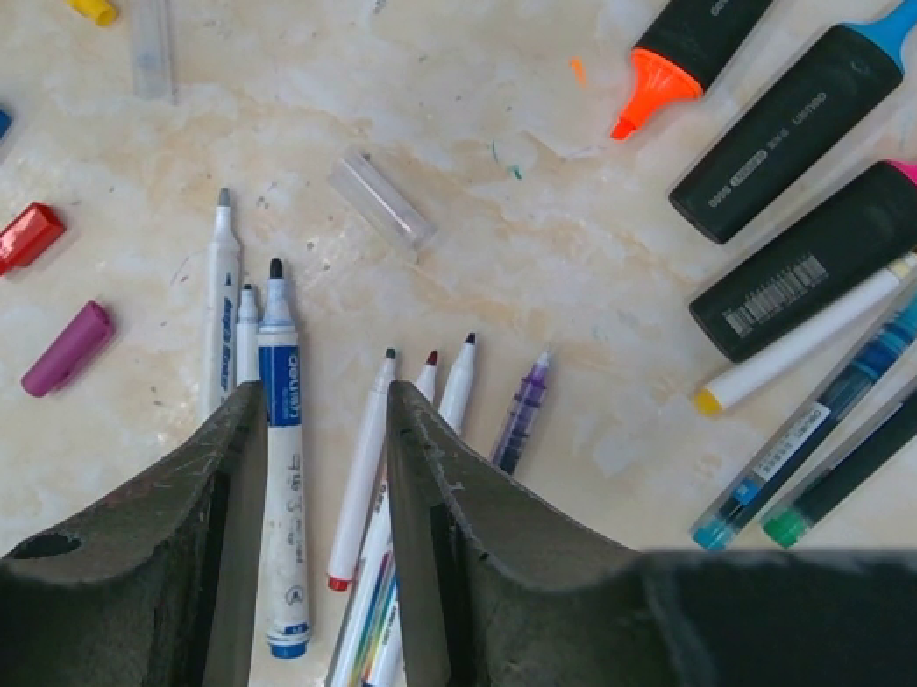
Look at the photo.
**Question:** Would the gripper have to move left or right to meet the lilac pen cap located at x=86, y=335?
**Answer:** Left.

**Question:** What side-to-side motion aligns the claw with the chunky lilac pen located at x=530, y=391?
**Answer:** 66 mm to the right.

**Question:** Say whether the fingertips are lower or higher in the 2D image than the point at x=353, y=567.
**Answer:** Higher.

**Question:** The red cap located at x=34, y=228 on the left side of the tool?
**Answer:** Yes.

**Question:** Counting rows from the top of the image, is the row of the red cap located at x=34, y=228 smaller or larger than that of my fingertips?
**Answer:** Smaller.

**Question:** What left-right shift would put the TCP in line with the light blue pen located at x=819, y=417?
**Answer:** 154 mm to the right.

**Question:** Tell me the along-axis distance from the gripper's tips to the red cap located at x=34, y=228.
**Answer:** 123 mm.

